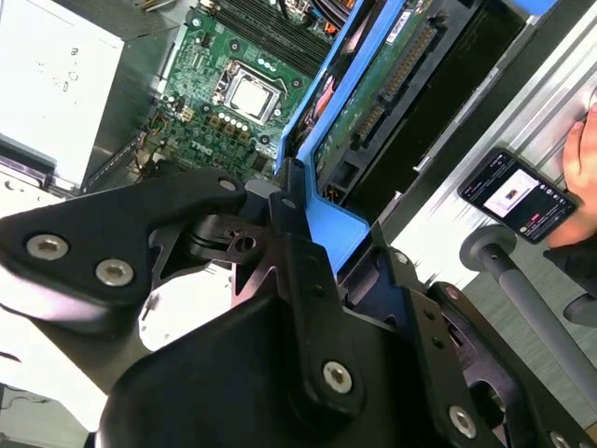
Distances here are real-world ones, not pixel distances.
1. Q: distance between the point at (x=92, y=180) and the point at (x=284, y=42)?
9.1 in
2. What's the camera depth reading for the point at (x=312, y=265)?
3.5 in
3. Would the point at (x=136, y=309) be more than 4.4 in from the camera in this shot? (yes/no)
no
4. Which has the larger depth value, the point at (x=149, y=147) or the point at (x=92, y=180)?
the point at (x=149, y=147)
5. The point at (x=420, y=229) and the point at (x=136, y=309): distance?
19.8 in
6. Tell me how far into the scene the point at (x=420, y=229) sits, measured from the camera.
20.7 in
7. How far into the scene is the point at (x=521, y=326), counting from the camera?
71.5 in
